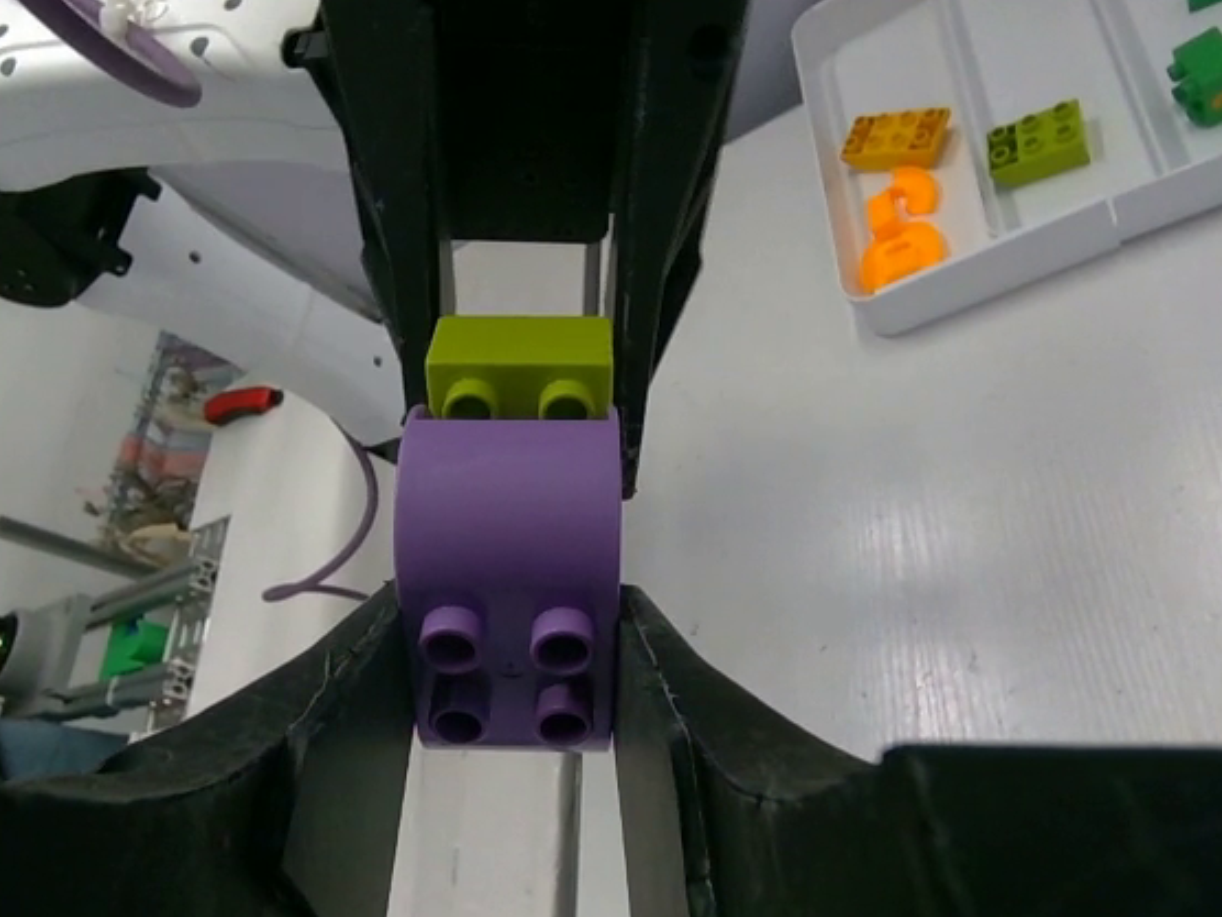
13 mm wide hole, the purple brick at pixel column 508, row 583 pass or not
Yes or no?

No.

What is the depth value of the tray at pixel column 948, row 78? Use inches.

21.9

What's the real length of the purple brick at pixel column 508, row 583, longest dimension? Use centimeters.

5.3

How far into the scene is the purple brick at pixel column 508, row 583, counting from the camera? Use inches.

4.8

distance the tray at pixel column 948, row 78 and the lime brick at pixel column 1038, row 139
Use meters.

0.113

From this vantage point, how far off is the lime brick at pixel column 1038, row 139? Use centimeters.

47.2

